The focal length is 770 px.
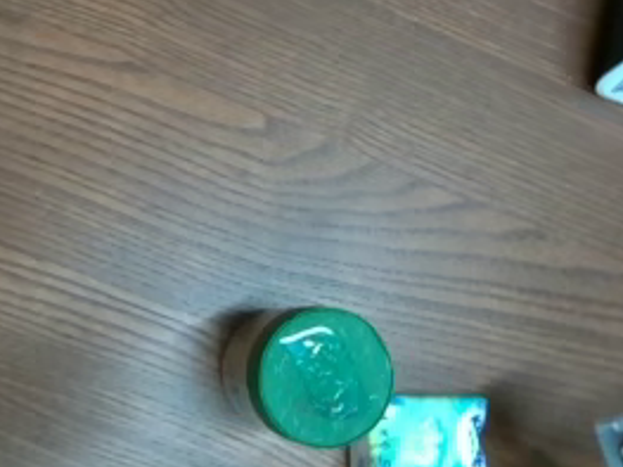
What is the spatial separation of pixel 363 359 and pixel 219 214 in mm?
128

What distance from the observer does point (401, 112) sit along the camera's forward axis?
0.48m

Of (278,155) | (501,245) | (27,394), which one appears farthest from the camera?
(501,245)

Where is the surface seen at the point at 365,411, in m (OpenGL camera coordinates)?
(0.024, -0.082, -0.359)

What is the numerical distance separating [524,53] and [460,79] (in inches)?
1.83

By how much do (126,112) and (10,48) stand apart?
0.07 meters

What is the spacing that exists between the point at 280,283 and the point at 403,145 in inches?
4.39

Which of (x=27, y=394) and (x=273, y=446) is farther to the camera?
(x=273, y=446)

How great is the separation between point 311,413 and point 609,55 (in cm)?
30.4

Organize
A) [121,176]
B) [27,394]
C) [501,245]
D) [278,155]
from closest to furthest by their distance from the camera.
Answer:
[27,394] < [121,176] < [278,155] < [501,245]

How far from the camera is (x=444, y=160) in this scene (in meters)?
0.48

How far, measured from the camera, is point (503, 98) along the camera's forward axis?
19.66 inches

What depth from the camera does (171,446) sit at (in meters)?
0.41

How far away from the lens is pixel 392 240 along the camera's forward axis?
466 millimetres

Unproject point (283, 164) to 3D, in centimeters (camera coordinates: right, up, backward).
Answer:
(-1.8, 3.9, -45.1)

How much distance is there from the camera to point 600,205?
511 mm

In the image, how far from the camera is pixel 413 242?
0.47 metres

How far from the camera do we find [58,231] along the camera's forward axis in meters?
0.41

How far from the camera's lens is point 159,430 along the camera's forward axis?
40.9 centimetres

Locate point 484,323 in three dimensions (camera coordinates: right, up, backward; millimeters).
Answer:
(101, -55, -477)

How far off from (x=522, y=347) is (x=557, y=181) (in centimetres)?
10.4

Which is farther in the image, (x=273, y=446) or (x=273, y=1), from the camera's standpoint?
(x=273, y=1)

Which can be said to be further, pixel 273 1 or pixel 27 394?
pixel 273 1
